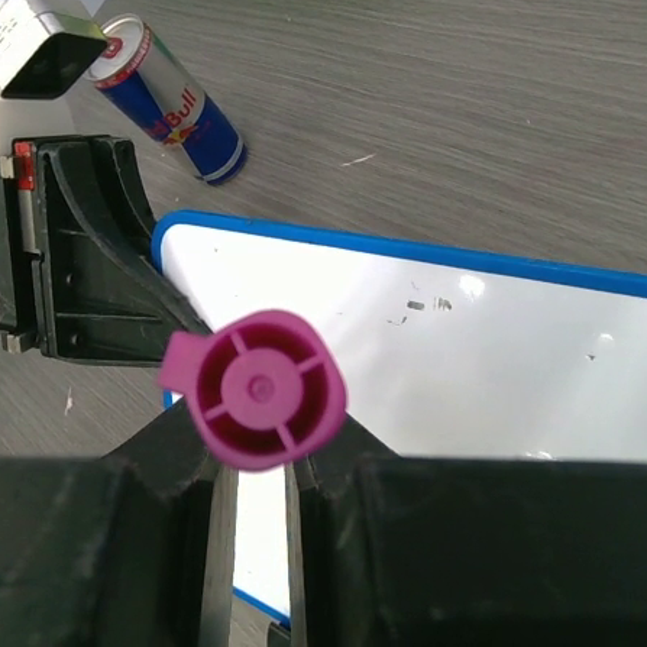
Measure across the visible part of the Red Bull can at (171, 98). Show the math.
True size ≈ 4.8 cm
Edges: (139, 126), (193, 79)
Size in the image = sqrt((193 - 139)^2 + (126 - 79)^2) = 72 px
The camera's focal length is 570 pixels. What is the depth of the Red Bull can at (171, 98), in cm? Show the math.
Distance from the camera = focal length * true size / size in the image = 570 * 4.8 / 72 = 38.0 cm
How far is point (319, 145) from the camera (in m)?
0.42
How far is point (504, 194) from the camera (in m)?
0.34
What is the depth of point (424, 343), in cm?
20.9
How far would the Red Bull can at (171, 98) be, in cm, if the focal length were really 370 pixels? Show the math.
Distance from the camera = focal length * true size / size in the image = 370 * 4.8 / 72 = 24.7 cm
